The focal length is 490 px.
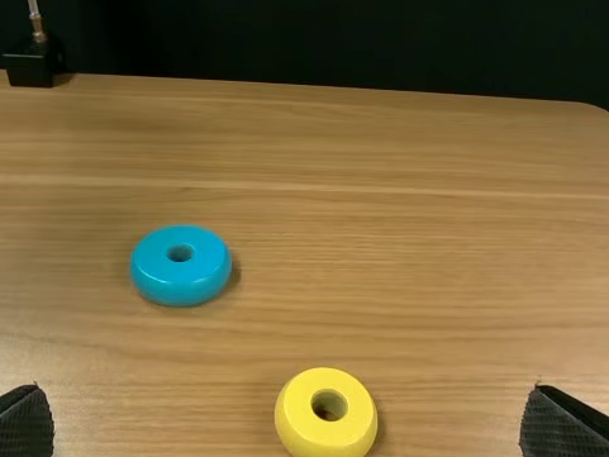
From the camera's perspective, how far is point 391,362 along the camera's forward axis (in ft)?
0.926

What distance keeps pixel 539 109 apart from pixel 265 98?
0.340m

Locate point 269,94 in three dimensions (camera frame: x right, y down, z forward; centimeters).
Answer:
(-4.1, -15.6, 57.1)

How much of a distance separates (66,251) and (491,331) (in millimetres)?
283

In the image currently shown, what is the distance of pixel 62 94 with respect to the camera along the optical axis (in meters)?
0.520

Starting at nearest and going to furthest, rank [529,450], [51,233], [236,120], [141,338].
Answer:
[529,450] < [141,338] < [51,233] < [236,120]

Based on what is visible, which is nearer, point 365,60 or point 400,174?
point 400,174

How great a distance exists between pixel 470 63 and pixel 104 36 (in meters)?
0.512

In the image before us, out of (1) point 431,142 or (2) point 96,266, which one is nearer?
(2) point 96,266

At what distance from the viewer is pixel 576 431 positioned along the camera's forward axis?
7.8 centimetres

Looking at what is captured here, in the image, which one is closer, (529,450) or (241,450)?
(529,450)

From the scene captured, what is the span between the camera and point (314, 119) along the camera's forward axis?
0.529 metres

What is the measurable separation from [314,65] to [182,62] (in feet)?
0.610

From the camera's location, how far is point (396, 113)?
1.843 ft

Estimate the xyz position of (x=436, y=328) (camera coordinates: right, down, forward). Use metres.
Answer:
(0.081, 0.062, 0.307)

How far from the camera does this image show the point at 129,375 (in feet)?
0.838

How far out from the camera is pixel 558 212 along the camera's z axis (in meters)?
0.431

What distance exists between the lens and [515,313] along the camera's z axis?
32.6cm

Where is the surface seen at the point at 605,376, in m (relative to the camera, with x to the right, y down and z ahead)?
(0.176, 0.087, 0.291)

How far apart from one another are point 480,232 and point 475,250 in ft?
0.079

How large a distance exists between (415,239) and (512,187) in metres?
0.138

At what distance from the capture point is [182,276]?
0.292 m

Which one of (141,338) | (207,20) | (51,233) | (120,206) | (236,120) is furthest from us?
(207,20)
